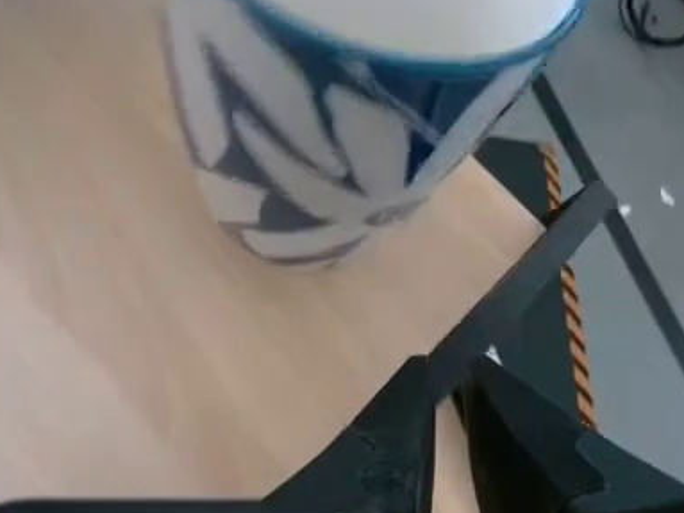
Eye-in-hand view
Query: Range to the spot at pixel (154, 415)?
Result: 16.5 centimetres
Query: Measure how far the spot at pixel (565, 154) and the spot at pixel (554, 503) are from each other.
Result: 161.5 centimetres
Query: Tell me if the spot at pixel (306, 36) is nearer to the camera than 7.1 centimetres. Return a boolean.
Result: false
